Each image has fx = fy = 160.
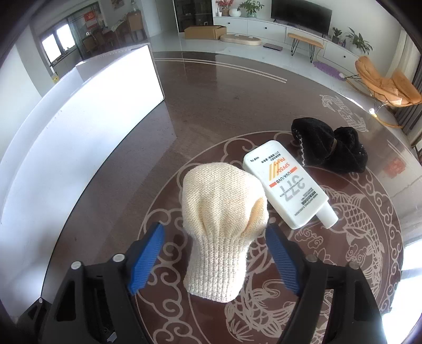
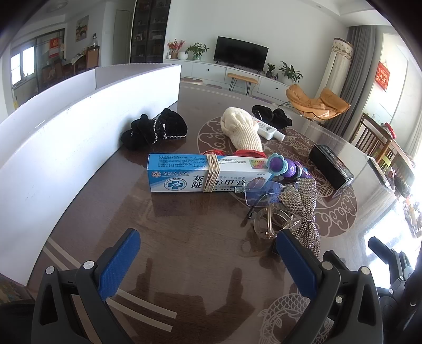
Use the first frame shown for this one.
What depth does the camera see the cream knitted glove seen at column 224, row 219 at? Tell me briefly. Around 0.099 meters.
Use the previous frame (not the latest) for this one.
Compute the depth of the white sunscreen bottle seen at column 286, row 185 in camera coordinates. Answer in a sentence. That's 0.135 meters.
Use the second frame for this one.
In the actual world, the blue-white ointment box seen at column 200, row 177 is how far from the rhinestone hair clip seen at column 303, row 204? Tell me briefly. approx 0.105 meters
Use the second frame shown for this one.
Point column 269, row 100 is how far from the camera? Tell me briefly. Somewhere near 2.382 meters.
